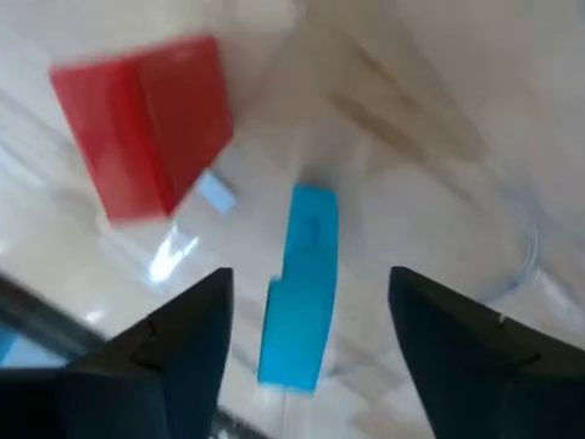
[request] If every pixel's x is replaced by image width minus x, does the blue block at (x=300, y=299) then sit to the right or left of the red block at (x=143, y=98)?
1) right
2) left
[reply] 2
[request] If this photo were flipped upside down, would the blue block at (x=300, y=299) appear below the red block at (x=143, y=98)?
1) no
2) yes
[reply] 1
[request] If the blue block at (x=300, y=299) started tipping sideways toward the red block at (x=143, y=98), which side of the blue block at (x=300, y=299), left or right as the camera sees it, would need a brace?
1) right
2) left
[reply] 2
